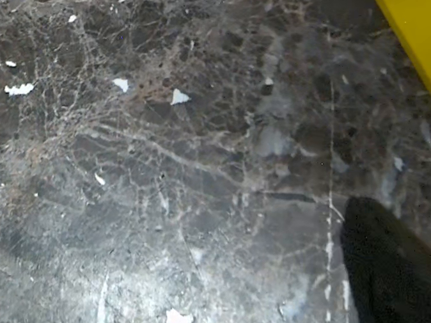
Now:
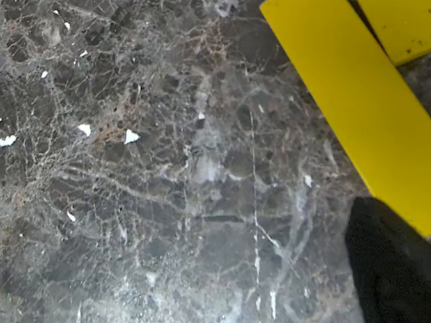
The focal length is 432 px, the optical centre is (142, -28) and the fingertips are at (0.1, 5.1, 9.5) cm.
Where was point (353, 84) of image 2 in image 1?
out of view
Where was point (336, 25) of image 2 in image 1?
out of view
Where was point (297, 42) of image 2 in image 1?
[410, 7]
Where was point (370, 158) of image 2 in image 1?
out of view
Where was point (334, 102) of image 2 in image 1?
out of view
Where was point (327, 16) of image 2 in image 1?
out of view
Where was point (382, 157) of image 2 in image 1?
out of view
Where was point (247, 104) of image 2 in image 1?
[327, 73]
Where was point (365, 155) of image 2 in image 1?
out of view
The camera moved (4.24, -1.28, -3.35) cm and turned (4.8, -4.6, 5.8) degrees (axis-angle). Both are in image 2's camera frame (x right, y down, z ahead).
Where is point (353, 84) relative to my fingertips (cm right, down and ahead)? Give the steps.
In image 1: out of view, so can't triangulate
Depth ≈ 16.0 cm
Right of the camera ≈ 7.8 cm
Down from the camera ≈ 3.9 cm
Offset = (right, down, depth) - fingertips = (7.8, 3.9, 16.0) - (0.1, 5.1, 9.5) = (7.7, -1.2, 6.5) cm
Would the fingertips close on that exact spot? no
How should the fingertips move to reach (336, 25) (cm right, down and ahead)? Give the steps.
In image 1: out of view, so can't triangulate
Depth ≈ 16.7 cm
Right of the camera = (x - centre x) × depth / focal length = (336 - 142) × 16.7 / 432 = 7.5 cm
Down from the camera = (y - centre y) × depth / focal length = (25 - (-28)) × 16.7 / 432 = 2.0 cm
Offset = (right, down, depth) - fingertips = (7.5, 2.0, 16.7) - (0.1, 5.1, 9.5) = (7.4, -3.1, 7.2) cm
Would the fingertips close on that exact spot? no
